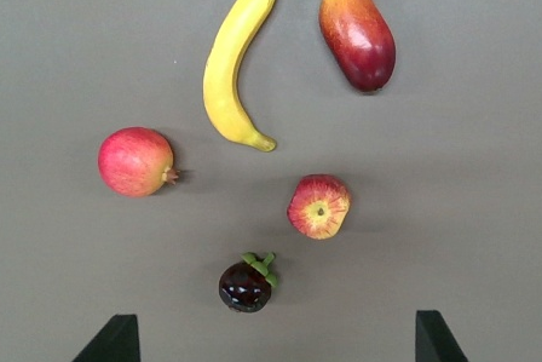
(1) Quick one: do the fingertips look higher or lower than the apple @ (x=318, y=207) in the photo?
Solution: lower
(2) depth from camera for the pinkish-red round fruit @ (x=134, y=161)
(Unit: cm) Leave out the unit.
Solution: 49.0
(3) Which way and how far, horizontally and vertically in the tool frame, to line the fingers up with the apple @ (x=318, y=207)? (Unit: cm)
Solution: right by 1.9 / down by 3.2
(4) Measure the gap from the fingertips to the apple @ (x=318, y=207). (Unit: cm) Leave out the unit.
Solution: 33.3
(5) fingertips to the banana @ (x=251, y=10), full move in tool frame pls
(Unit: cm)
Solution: left by 5.2 / up by 17.5 / forward by 34.4
